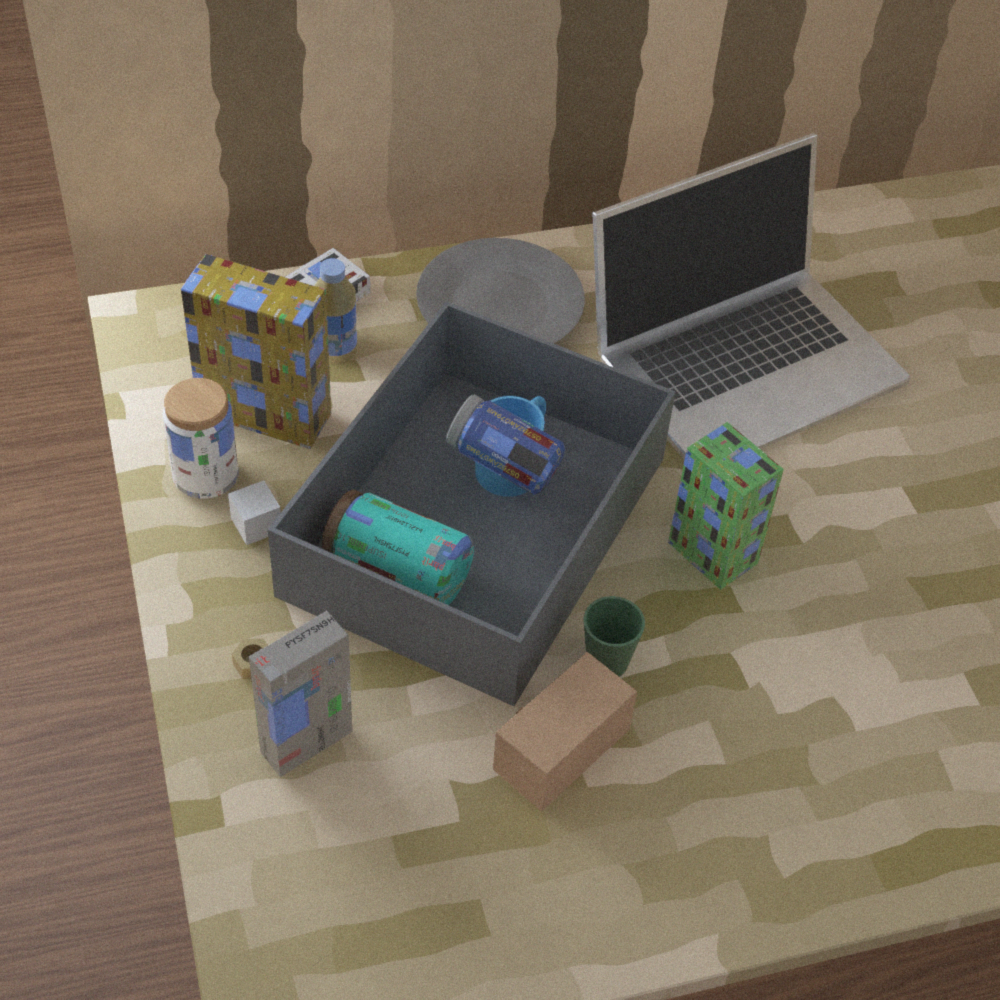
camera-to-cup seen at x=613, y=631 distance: 184 cm
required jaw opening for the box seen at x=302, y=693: 10 cm
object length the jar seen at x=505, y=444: 12 cm
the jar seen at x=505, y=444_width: 6 cm
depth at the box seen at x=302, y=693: 165 cm
